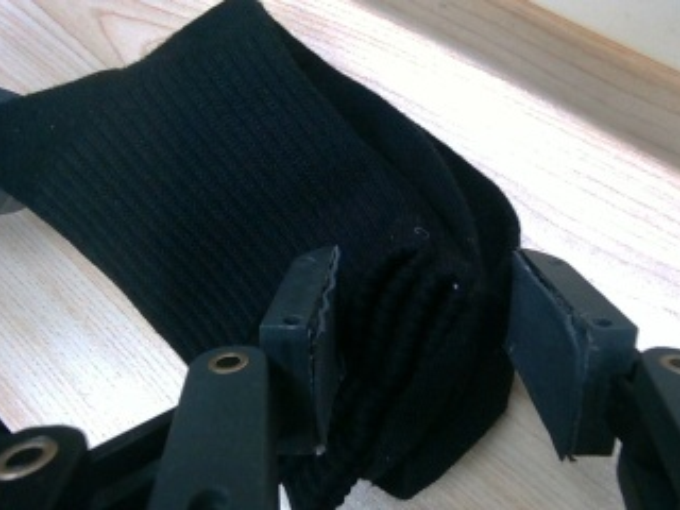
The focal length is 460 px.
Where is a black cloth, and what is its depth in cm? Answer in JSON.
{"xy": [213, 160], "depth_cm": 10.3}
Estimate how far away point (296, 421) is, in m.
0.072
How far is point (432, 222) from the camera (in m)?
0.102
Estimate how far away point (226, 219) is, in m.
0.103
